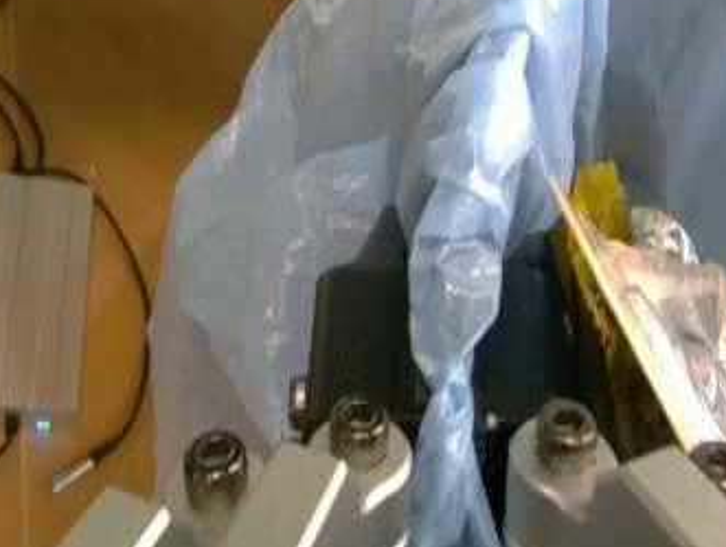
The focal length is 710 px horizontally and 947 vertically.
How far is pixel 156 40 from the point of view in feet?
3.738

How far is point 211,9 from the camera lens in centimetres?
121.4

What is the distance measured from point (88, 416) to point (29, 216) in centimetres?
20.9

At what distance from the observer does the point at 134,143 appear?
3.445 feet

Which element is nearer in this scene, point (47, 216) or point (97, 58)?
point (47, 216)

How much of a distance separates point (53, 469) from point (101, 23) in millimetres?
546

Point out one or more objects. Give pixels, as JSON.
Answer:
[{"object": "yellow wrapper", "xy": [599, 198]}]

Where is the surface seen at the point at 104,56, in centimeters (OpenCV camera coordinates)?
(-40.1, -25.2, 109.0)

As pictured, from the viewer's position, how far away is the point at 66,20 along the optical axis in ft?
3.573

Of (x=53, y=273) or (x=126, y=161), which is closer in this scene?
(x=53, y=273)

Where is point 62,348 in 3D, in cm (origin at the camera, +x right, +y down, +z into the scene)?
(-36.6, 6.9, 86.3)

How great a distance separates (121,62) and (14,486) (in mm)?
515

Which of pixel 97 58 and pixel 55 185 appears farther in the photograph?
pixel 97 58

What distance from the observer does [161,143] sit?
42.08 inches

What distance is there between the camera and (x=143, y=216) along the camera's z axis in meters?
1.009

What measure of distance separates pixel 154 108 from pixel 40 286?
0.986 feet

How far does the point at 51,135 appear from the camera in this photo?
1.004 metres

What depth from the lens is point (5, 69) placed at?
1.013 m
